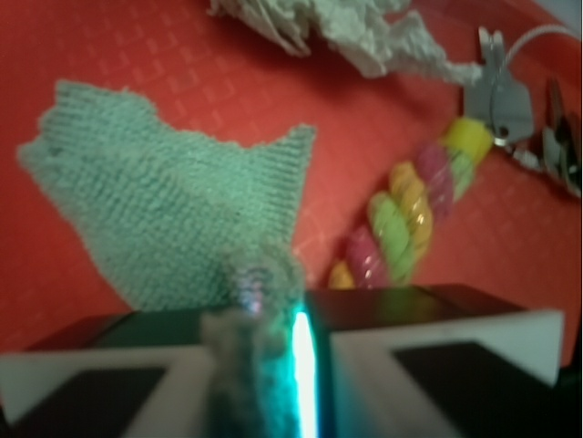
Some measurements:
the spot at (204, 269) camera distance - 2.9 in
the spot at (465, 121) camera distance - 3.0 in
the spot at (127, 277) camera distance - 2.9 in
the spot at (487, 265) camera distance - 3.4 in
the spot at (183, 67) camera distance - 3.5 in
